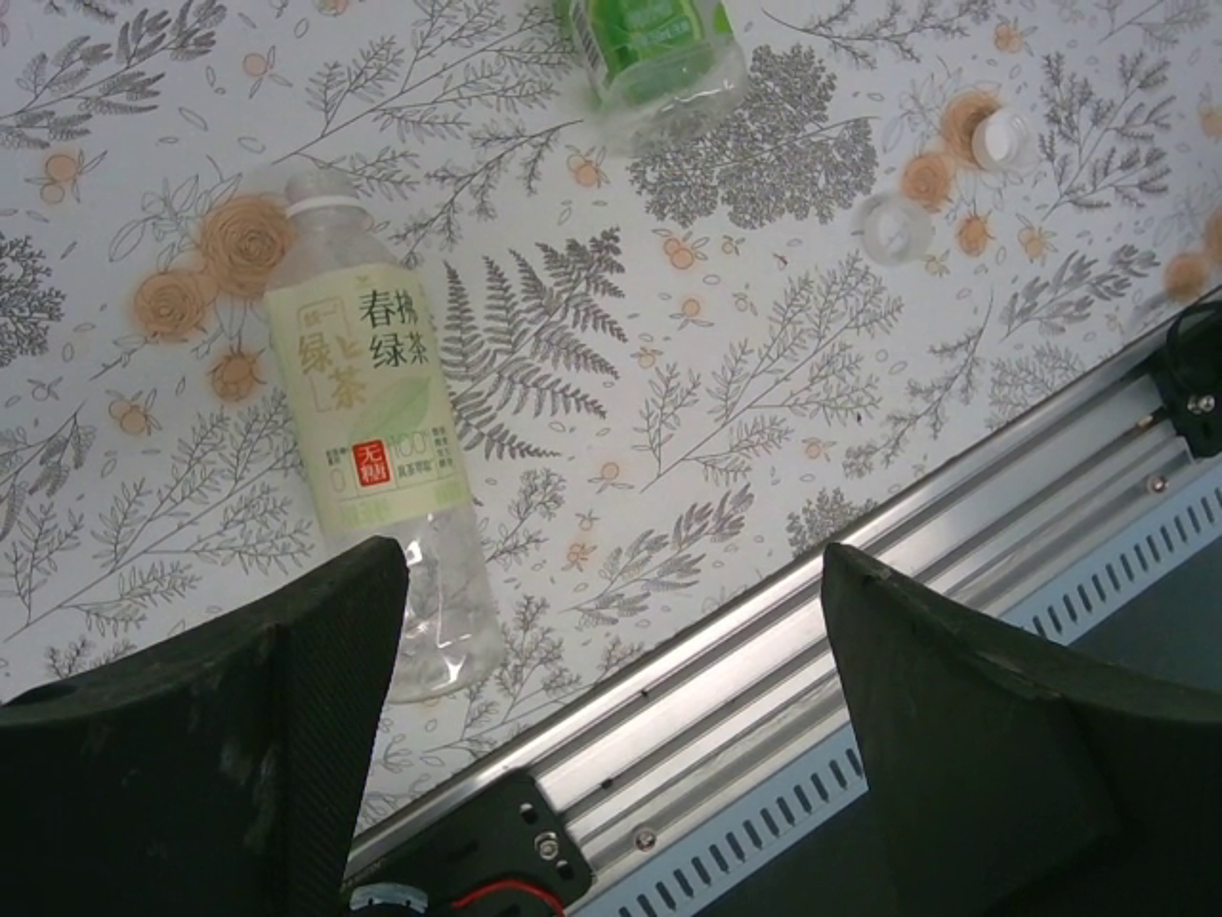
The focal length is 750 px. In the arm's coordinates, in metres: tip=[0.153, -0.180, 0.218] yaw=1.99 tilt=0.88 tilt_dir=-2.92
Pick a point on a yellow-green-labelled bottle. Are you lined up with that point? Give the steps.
Yellow-green-labelled bottle: pixel (373, 411)
Where the gripper would land if lowered vertically: (511, 496)
Offset right in the image ≈ -0.058 m
Offset up in the image ≈ 0.035 m
Image right, in the arm's axes = (cos(yaw), sin(yaw)) = (cos(1.99), sin(1.99)) = (-0.407, 0.913)
Image up, in the arm's axes = (-sin(yaw), cos(yaw)) = (-0.913, -0.407)
Move = offset right × image right + offset up × image up = -0.058 × (-0.407, 0.913) + 0.035 × (-0.913, -0.407) = (-0.008, -0.067) m
New position = tip + move = (0.153, -0.180) + (-0.008, -0.067) = (0.145, -0.247) m
Distance to move = √((-0.008)² + (-0.067)²) = 0.067 m
Lined up (within 0.02 m)? 0.067 ≥ 0.02, so no
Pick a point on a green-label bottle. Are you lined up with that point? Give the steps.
Green-label bottle: pixel (650, 48)
Where the gripper would land if lowered vertically: (511, 496)
Offset right in the image ≈ 0.050 m
Offset up in the image ≈ 0.183 m
Image right, in the arm's axes = (cos(yaw), sin(yaw)) = (cos(1.99), sin(1.99)) = (-0.407, 0.913)
Image up, in the arm's axes = (-sin(yaw), cos(yaw)) = (-0.913, -0.407)
Move = offset right × image right + offset up × image up = 0.050 × (-0.407, 0.913) + 0.183 × (-0.913, -0.407) = (-0.187, -0.029) m
New position = tip + move = (0.153, -0.180) + (-0.187, -0.029) = (-0.034, -0.209) m
Distance to move = √((-0.187)² + (-0.029)²) = 0.189 m
Lined up (within 0.02 m)? 0.189 ≥ 0.02, so no
